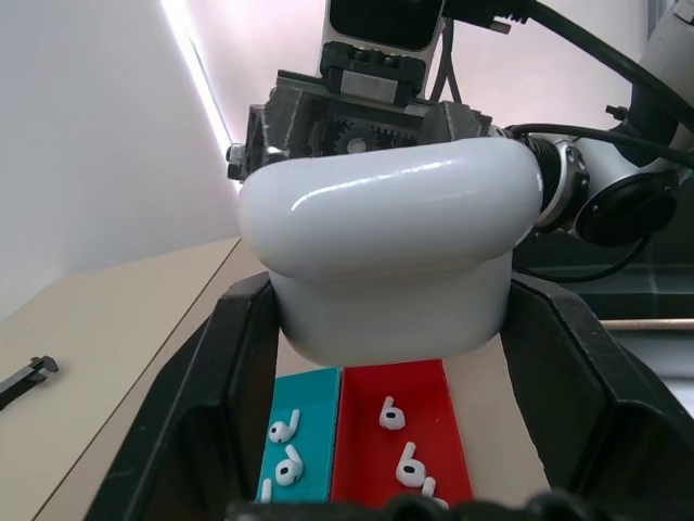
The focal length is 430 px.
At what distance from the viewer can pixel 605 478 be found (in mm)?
65

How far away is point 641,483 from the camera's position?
0.061 m

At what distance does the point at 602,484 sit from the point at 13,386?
561mm

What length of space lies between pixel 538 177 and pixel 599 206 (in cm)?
24.0

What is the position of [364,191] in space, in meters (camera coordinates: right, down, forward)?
(0.003, -0.012, 0.068)

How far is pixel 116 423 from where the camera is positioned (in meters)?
0.369

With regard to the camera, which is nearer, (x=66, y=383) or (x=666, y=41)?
(x=666, y=41)

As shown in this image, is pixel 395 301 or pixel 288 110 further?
pixel 288 110

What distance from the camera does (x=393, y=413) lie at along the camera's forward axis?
11.21 inches

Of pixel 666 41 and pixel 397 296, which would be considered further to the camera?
pixel 666 41

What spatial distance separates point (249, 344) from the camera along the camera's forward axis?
73 millimetres

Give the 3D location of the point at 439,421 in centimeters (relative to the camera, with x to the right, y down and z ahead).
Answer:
(6.2, 10.3, 27.8)

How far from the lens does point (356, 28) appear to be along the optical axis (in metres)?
0.145

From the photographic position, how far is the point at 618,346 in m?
0.067

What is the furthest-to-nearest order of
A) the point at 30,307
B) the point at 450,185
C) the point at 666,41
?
1. the point at 30,307
2. the point at 666,41
3. the point at 450,185

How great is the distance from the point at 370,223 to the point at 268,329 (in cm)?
3.5

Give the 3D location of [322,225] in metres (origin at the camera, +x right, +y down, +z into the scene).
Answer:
(-0.004, -0.006, 0.069)

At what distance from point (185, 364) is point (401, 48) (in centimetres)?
13.1

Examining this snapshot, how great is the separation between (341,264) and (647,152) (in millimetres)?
273

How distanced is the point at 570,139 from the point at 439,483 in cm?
23.5

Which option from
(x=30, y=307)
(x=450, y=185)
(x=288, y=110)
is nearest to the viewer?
(x=450, y=185)

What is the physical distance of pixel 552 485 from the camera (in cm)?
7.4

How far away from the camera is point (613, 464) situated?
0.064 metres
